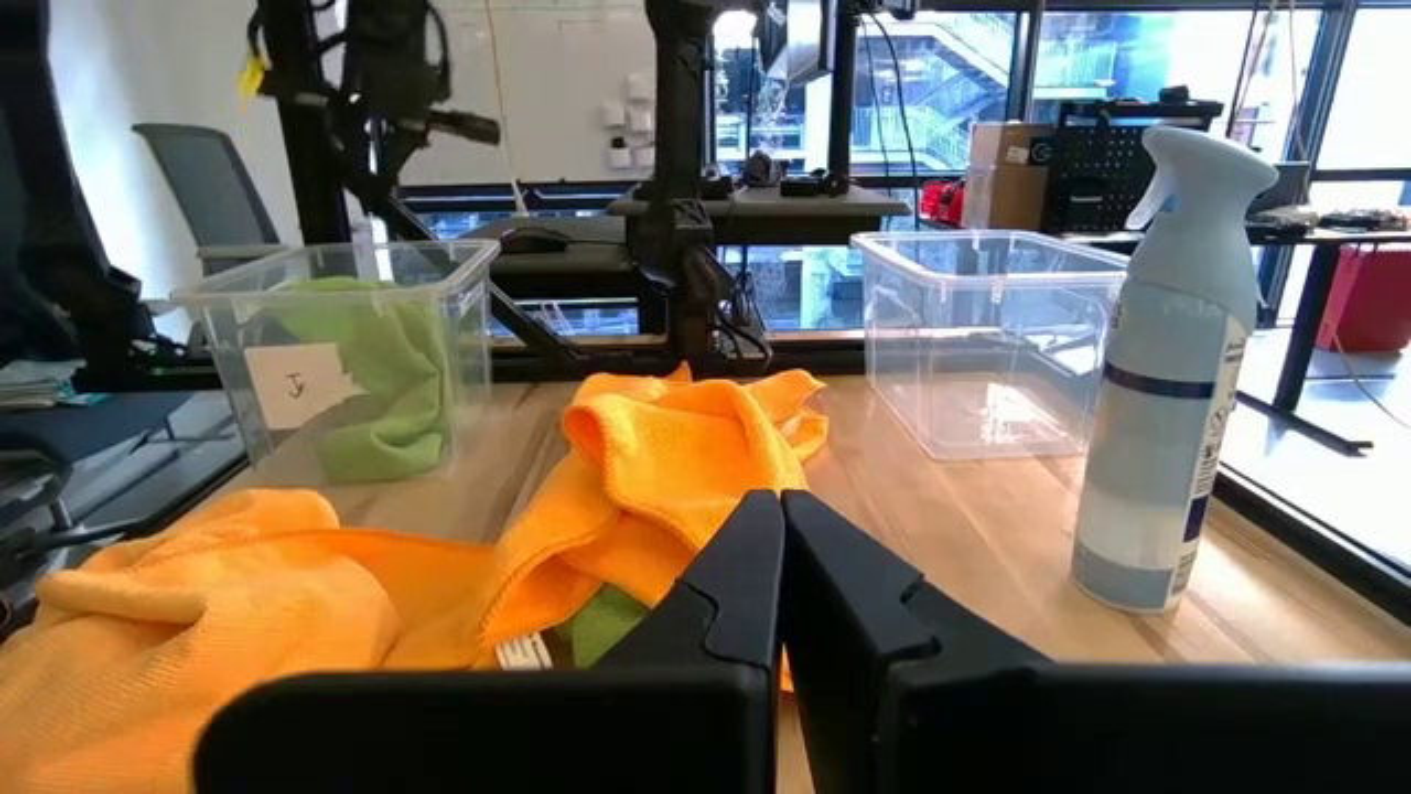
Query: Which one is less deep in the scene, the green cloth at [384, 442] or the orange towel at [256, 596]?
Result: the orange towel
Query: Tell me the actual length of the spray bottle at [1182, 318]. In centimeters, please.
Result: 23.8 cm
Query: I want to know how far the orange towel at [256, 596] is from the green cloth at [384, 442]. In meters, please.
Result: 0.245 m
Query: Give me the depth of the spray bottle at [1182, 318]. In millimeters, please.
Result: 330 mm
